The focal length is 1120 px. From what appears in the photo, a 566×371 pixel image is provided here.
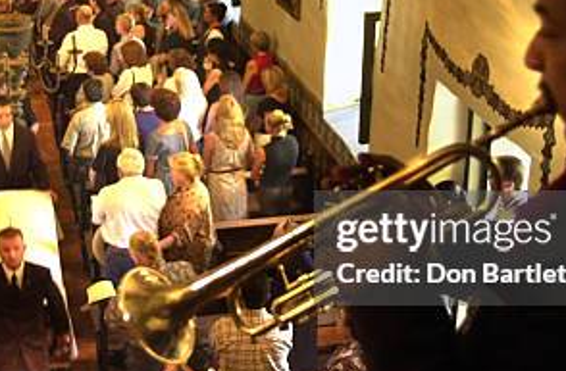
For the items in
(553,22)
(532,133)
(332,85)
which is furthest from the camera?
(332,85)

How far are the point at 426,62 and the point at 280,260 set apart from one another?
5863 mm

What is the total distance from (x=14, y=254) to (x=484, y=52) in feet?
10.2

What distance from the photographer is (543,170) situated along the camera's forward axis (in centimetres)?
610

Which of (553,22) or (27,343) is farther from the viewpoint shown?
(27,343)

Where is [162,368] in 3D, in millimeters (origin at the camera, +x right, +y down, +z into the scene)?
(-650, 984, 6096)

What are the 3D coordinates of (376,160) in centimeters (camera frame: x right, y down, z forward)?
(18, -5, 217)

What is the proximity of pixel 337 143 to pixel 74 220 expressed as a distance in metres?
2.59

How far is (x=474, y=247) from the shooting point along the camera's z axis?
2.07 meters

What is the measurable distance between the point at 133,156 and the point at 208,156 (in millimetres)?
1115

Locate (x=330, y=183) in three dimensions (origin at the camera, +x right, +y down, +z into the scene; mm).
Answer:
(93, -4, 2257)

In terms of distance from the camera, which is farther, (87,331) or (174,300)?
(87,331)

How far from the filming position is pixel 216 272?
7.76 ft

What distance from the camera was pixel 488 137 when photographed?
7.48ft

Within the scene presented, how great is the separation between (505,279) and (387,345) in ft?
0.83

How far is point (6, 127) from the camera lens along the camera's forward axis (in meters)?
8.38

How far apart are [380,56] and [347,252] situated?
7.12 metres

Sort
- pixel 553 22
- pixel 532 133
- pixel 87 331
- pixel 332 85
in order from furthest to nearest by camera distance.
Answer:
pixel 332 85, pixel 87 331, pixel 532 133, pixel 553 22

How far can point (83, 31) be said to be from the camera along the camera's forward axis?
1066 cm

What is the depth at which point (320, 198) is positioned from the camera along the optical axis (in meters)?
2.36

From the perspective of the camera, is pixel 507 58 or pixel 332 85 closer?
pixel 507 58

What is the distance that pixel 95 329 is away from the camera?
8369 millimetres

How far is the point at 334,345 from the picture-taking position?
7582 millimetres
